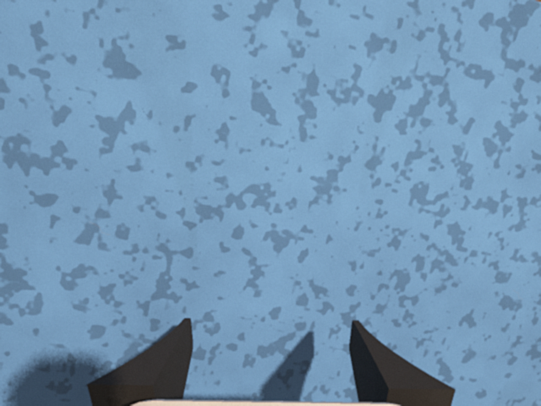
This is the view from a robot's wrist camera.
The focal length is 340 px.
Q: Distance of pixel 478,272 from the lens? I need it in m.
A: 0.207m
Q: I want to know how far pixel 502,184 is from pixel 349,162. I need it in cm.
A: 9.5cm
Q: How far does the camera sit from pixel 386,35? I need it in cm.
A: 16.6cm
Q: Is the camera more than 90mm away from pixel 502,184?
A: yes
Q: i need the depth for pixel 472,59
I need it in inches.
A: 6.9in
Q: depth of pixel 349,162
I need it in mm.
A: 178mm
